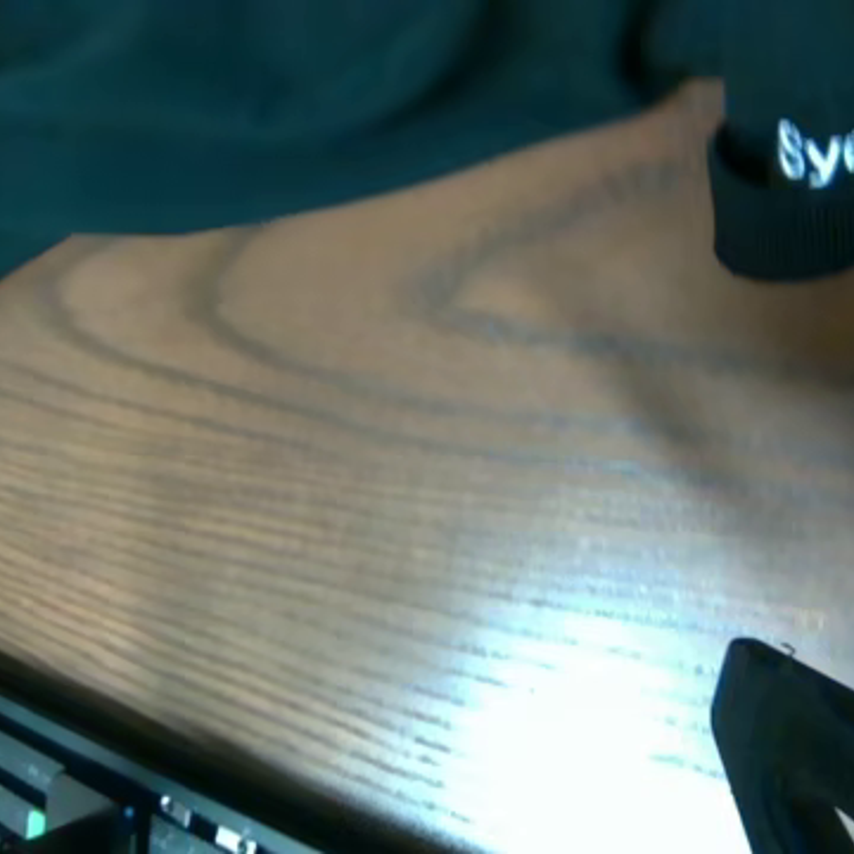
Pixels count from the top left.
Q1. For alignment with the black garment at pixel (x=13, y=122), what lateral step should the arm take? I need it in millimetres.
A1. 133 mm to the left.

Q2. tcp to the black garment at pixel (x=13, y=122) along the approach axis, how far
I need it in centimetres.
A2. 26.8 cm.

